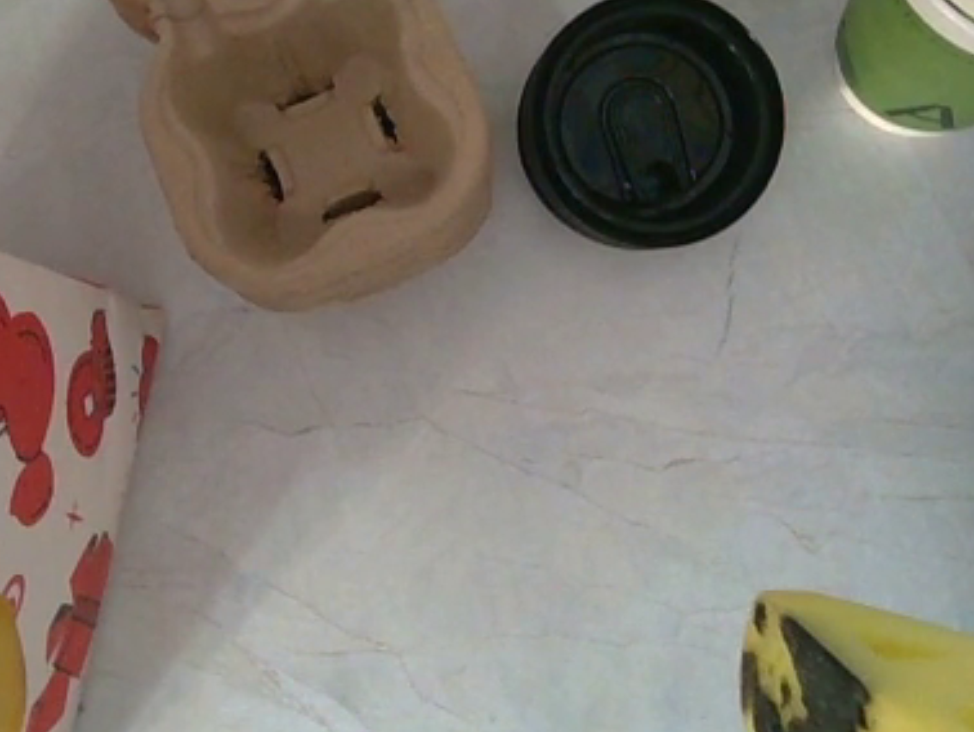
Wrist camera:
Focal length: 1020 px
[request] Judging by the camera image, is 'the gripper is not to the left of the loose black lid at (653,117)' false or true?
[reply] false
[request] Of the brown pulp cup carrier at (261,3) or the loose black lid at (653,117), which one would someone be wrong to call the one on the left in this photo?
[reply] the loose black lid
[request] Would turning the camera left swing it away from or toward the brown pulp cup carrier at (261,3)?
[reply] toward
